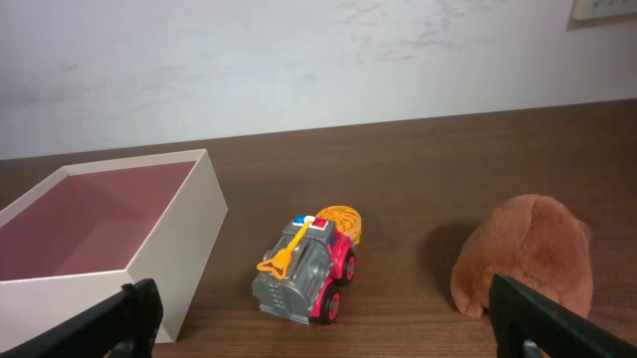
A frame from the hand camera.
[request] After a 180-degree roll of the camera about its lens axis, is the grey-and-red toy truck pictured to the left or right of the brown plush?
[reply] right
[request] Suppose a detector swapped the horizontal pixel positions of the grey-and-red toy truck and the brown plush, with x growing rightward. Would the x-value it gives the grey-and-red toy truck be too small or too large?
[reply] too large
